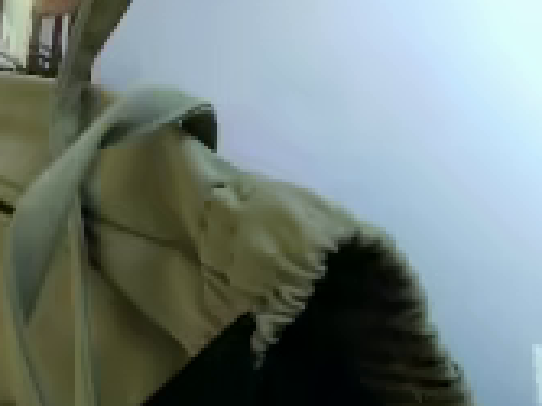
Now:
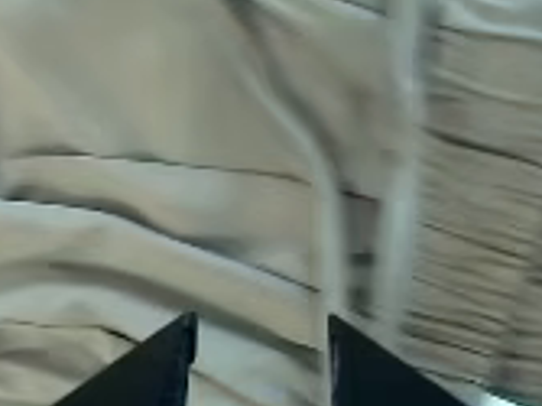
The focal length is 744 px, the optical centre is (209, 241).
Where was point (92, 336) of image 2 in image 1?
out of view
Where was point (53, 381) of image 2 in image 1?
out of view
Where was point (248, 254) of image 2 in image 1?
out of view
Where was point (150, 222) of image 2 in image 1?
out of view
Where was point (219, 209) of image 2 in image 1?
out of view
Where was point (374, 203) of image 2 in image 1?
out of view
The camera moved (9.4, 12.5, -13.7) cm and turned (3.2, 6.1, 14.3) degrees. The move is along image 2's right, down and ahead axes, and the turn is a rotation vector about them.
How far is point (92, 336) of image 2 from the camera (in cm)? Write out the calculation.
Same point in image 1: out of view, so can't triangulate
Estimated depth ≈ 34.3 cm
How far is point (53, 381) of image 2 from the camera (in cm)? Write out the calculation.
Same point in image 1: out of view, so can't triangulate
Estimated depth ≈ 36.9 cm
